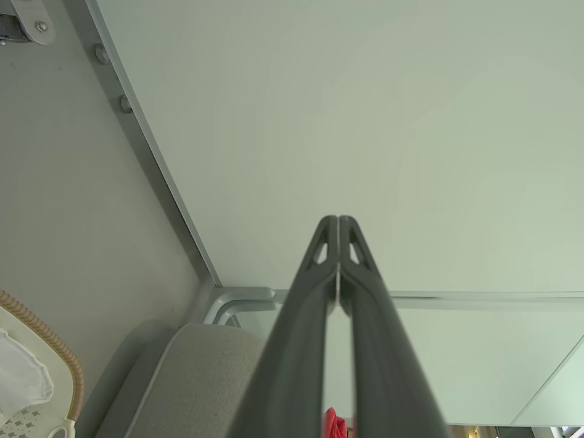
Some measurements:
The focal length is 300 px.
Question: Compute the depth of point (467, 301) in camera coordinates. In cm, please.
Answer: approximately 80.3 centimetres

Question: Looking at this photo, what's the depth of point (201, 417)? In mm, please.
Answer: approximately 536 millimetres

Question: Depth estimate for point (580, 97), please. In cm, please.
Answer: approximately 42.0 centimetres

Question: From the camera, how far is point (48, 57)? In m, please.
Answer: approximately 0.516 metres

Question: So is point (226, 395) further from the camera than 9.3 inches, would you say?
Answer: yes

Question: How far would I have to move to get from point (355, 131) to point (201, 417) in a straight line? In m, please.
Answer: approximately 0.579 metres

